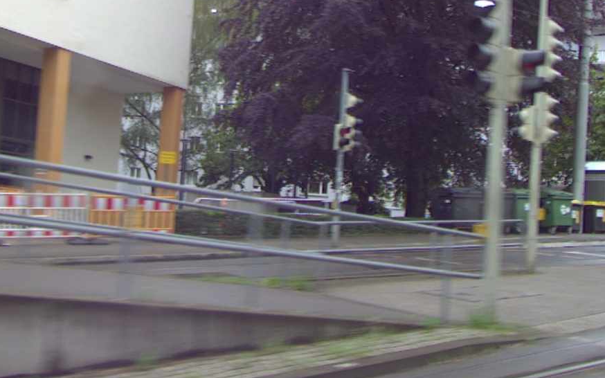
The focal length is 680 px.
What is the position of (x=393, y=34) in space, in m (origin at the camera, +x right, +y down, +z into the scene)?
(3.28, -5.55, 26.37)

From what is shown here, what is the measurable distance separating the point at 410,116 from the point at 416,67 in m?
1.77

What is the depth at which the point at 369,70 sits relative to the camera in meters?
26.5

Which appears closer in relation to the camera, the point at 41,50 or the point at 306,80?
the point at 41,50

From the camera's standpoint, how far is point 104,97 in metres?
26.3

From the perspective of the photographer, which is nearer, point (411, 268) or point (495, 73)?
point (495, 73)

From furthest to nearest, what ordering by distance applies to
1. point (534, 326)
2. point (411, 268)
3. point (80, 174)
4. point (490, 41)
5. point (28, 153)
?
point (80, 174)
point (28, 153)
point (411, 268)
point (534, 326)
point (490, 41)

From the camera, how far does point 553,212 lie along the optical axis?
25.0 meters

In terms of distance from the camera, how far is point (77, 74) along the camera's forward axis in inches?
884

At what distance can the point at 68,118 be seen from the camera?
80.3ft

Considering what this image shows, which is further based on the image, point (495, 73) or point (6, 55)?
point (6, 55)

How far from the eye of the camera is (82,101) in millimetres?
25117

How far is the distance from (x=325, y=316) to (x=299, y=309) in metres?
0.79

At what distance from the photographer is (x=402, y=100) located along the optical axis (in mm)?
23024

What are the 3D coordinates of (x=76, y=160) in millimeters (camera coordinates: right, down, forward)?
(-8606, -1020, 24999)

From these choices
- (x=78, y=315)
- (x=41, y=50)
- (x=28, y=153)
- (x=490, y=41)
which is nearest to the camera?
(x=78, y=315)

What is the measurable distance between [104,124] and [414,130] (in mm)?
11815

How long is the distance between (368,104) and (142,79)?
311 inches

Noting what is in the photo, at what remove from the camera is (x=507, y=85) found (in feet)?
26.3

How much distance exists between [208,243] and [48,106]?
23.6 ft

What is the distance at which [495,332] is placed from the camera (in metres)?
7.94

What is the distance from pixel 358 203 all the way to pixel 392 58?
1602 cm

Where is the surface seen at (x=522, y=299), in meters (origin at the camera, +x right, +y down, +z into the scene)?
(2.98, 1.47, 10.31)
